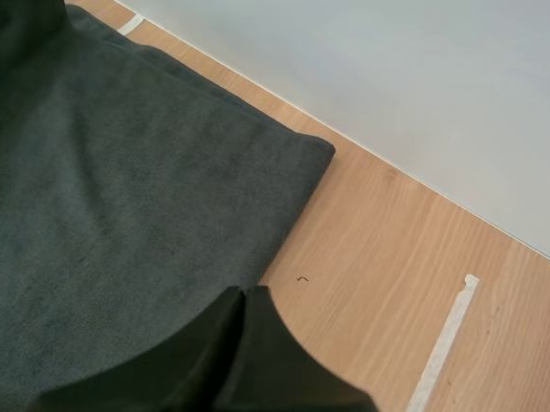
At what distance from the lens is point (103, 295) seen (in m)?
0.302

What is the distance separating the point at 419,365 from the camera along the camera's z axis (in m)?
0.296

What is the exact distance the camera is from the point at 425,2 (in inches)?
8.81

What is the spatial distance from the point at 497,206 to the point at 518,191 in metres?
0.030

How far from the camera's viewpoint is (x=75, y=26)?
1.341ft

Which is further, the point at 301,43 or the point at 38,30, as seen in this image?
the point at 38,30

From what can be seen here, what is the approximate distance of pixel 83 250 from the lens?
1.033 ft

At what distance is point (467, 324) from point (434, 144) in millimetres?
157

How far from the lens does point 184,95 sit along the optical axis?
382 mm

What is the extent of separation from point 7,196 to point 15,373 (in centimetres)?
14.7

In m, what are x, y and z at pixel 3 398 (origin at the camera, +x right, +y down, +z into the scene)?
(-0.193, 0.137, 0.273)

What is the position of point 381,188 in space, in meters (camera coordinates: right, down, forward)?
(0.103, -0.017, 0.357)

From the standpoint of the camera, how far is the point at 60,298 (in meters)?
0.299

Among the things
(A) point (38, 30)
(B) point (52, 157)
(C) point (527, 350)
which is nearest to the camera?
(C) point (527, 350)

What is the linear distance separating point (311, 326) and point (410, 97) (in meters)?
0.203

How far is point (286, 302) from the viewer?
0.311 metres

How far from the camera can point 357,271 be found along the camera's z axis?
0.324 metres

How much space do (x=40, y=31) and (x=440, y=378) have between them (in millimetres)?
506

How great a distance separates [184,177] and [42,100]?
0.532 feet

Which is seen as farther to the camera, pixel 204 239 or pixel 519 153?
pixel 204 239

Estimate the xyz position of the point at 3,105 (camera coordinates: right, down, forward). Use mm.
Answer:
(-259, -96, 361)

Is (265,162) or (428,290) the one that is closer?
(428,290)

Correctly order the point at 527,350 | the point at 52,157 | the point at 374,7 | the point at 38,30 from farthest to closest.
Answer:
the point at 38,30 → the point at 52,157 → the point at 527,350 → the point at 374,7
